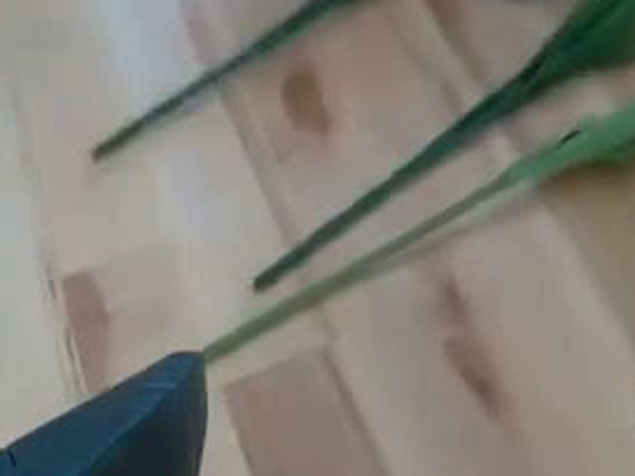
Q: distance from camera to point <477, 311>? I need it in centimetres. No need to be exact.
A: Its depth is about 26cm.
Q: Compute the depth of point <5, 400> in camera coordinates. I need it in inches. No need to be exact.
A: Roughly 11in.
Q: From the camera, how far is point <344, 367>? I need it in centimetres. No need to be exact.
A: About 26cm.
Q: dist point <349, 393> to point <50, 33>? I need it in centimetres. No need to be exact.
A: 22cm
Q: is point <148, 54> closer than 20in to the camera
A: Yes.
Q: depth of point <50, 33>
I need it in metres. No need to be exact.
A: I'd estimate 0.35m.
